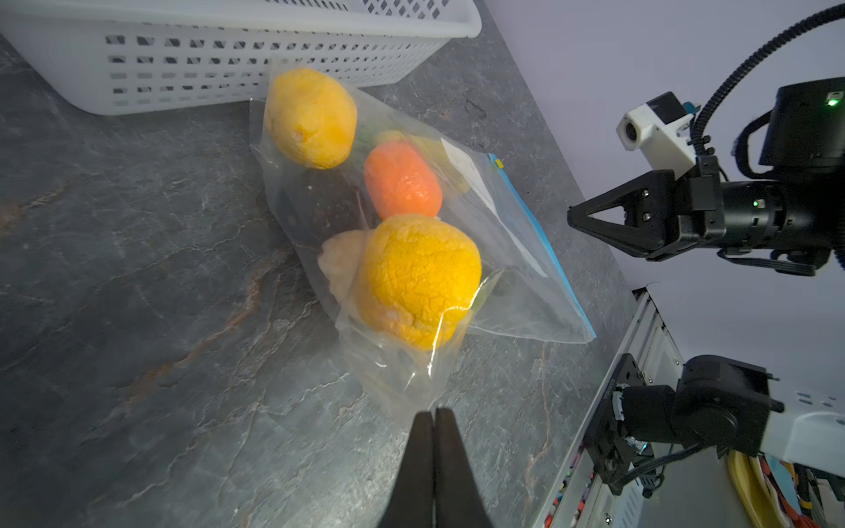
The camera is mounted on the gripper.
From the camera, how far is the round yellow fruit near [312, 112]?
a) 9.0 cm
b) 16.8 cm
b
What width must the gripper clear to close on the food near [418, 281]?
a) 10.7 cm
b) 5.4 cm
b
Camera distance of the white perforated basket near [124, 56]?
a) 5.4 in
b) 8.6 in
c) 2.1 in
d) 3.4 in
a
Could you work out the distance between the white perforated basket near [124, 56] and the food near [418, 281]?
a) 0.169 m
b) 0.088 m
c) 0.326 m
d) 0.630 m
a
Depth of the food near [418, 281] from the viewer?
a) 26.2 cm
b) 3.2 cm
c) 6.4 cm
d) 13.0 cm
d
